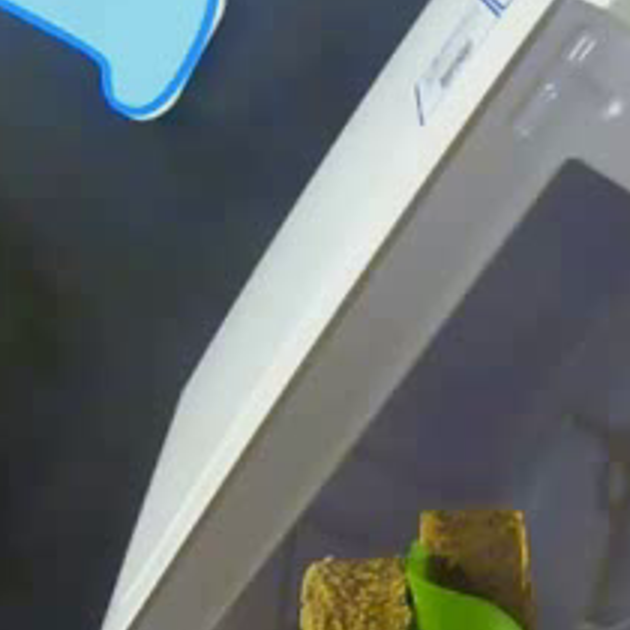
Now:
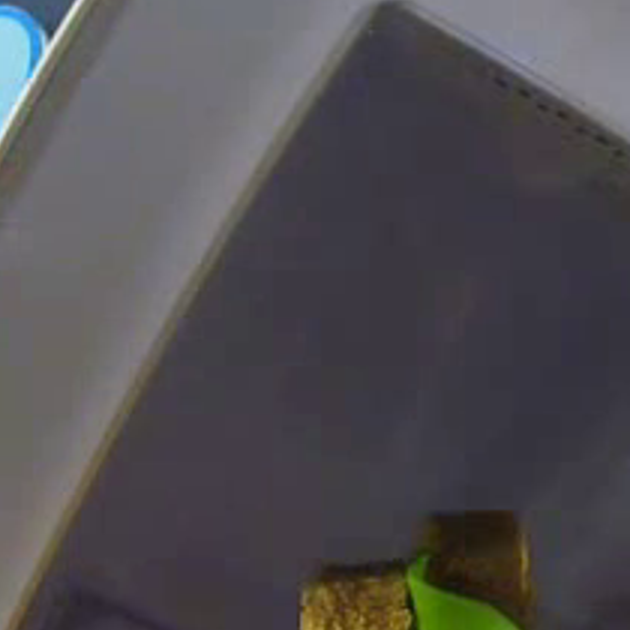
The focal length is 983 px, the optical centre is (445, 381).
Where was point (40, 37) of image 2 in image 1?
out of view
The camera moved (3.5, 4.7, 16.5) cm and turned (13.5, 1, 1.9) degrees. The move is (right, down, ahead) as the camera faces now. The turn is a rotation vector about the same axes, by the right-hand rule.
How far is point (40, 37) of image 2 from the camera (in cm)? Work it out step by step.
Match in image 1: out of view, so can't triangulate
Estimated depth ≈ 39.6 cm
